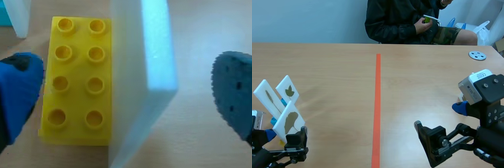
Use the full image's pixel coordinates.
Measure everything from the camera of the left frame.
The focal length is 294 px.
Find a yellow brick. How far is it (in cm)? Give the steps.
Location: (77, 79)
Endpoints: (74, 145), (80, 17)
Size in the image = √((80 − 74)² + (145 − 17)²) = 128 px
Physical size ≈ 6.4 cm
Depth = focal length × physical size ÷ size in the image = 294 × 6.4 ÷ 128 = 14.7 cm
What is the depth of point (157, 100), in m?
0.067
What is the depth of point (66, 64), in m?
0.141
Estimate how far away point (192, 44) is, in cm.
17.2
